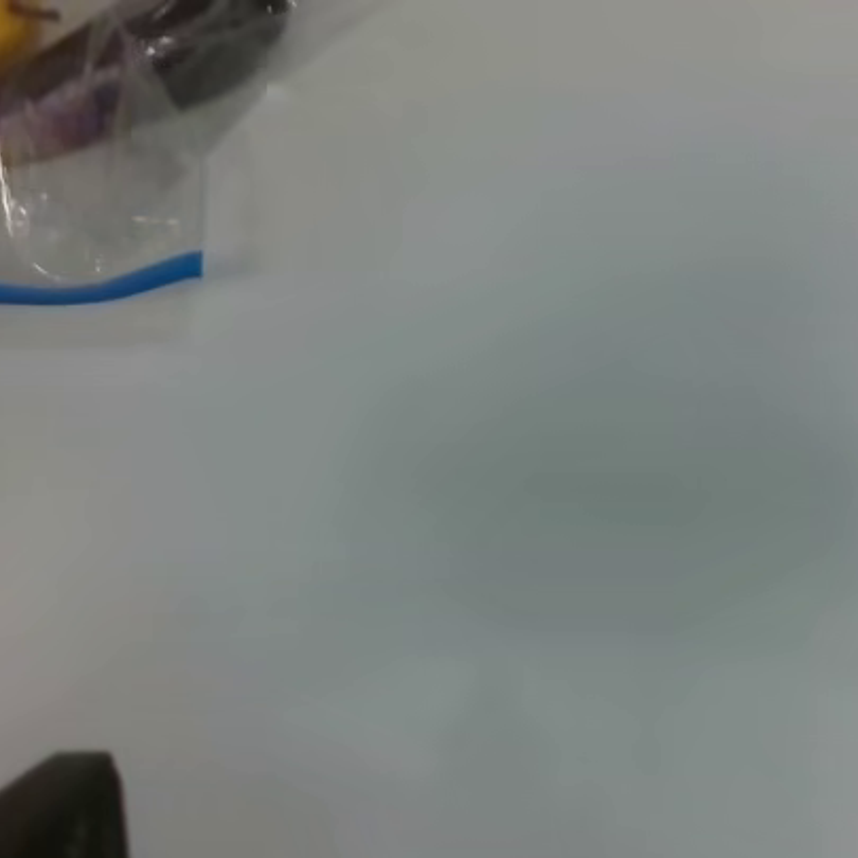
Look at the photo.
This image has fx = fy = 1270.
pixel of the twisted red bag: Can't see any twisted red bag.
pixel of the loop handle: Not in this picture.
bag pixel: <41, 172>
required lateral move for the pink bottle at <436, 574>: Not found.
